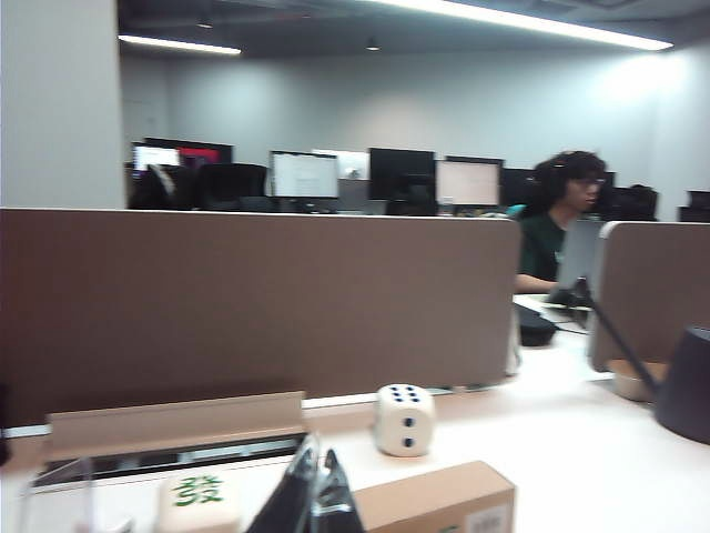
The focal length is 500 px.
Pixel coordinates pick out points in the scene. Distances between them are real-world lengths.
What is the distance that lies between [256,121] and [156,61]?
132.2 centimetres

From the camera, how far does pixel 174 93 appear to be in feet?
19.339

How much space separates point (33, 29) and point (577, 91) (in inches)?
198.72

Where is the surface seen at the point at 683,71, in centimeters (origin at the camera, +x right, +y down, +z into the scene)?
(309.2, -190.0, 488.5)

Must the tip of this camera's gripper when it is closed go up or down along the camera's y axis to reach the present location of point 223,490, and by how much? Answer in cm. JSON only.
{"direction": "down", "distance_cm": 20.8}

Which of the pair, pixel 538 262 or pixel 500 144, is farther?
pixel 500 144

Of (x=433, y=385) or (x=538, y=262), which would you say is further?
(x=538, y=262)

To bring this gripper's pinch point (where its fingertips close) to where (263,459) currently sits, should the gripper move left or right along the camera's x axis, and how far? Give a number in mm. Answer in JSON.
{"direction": "left", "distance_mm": 137}

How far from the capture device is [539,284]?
196.3 centimetres

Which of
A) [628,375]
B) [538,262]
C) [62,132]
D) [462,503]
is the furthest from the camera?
[538,262]

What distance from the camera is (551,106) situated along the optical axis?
5352 millimetres

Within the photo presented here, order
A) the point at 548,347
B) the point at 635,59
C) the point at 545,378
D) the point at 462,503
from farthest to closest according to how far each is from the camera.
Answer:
the point at 635,59 > the point at 548,347 > the point at 545,378 > the point at 462,503

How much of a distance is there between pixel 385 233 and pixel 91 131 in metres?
1.476

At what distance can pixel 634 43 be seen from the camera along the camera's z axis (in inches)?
198.16

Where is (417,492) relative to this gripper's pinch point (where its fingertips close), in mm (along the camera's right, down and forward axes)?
(69, 213, 470)

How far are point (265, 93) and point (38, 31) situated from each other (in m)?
4.301

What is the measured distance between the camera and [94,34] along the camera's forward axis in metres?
1.810

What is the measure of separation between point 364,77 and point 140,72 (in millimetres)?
2558

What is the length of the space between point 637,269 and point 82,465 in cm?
103.9

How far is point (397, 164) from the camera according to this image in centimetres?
440.4

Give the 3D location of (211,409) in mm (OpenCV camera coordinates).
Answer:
(-238, 219, 785)

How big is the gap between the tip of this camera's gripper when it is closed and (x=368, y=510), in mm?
486

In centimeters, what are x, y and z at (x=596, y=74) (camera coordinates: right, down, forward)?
(239.8, -199.7, 524.2)

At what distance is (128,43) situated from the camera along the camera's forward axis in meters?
5.650

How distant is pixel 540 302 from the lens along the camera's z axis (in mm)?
1741

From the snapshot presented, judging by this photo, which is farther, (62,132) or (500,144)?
(500,144)

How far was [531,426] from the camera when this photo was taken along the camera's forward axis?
0.866m
